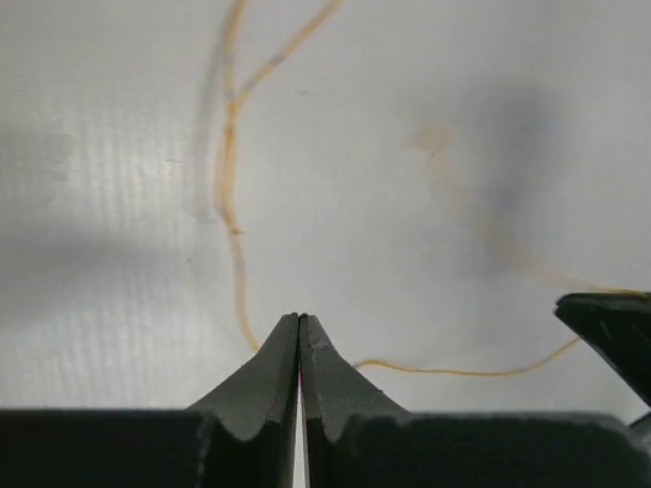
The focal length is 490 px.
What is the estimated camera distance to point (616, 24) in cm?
32.2

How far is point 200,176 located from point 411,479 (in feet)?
0.531

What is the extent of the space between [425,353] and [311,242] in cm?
11.1

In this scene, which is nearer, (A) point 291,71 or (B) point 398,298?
(A) point 291,71

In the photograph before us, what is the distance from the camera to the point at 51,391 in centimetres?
16.4

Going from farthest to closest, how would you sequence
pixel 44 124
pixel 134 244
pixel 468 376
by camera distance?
pixel 468 376 > pixel 134 244 > pixel 44 124

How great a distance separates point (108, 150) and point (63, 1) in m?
0.044

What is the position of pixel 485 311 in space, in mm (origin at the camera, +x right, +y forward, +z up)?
(98, 304, -42)

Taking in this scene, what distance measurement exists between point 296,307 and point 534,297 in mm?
192

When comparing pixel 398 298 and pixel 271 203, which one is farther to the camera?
pixel 398 298

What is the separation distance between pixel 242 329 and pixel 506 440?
18.1 centimetres

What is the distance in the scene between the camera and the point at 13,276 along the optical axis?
0.490 feet

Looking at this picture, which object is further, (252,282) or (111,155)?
(252,282)

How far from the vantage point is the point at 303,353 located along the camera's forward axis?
10.8 centimetres

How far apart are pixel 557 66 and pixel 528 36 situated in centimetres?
3.4

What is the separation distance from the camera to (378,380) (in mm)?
263

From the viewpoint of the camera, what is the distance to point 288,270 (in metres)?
0.211

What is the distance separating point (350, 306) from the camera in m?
0.237

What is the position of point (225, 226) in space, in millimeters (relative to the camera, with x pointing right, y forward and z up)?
(-39, 189, 7)

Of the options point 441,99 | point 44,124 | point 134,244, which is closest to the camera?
point 44,124

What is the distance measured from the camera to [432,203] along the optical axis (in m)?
0.253

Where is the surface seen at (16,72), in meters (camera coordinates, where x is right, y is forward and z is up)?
(-0.090, 0.139, 0.050)

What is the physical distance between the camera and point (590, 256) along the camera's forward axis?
36.5cm
